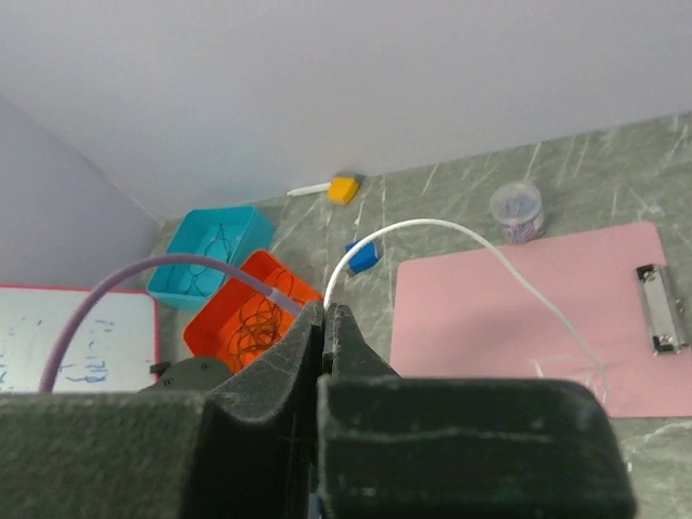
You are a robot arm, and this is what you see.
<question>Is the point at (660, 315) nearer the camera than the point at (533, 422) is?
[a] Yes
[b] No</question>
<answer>b</answer>
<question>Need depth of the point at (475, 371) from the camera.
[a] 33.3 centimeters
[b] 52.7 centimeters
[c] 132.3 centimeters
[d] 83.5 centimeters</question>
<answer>b</answer>
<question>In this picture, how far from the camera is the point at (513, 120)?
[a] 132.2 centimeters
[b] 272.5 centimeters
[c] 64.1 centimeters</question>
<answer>c</answer>
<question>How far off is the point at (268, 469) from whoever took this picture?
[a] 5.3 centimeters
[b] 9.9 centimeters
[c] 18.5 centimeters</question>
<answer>a</answer>
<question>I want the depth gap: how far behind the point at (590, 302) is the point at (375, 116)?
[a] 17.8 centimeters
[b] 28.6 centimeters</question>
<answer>a</answer>
